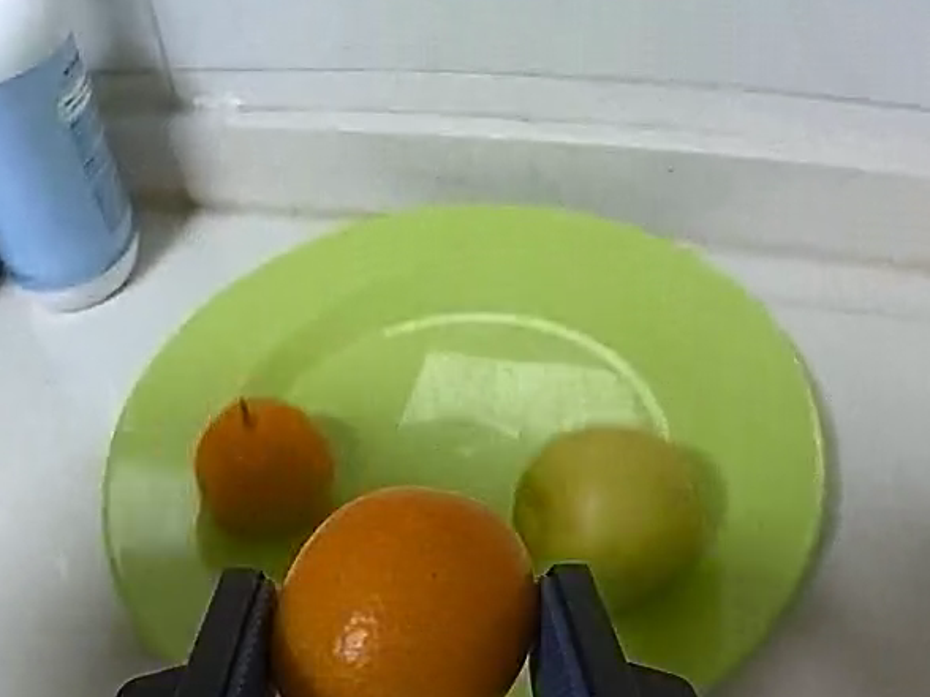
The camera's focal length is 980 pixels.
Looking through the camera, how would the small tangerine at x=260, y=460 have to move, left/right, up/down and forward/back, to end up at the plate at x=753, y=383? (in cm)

15.1 to the right / 2.0 up / 2.1 forward

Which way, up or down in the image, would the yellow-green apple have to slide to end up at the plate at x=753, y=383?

up

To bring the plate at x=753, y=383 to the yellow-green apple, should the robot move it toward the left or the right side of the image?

left

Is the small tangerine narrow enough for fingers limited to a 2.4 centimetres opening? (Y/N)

N

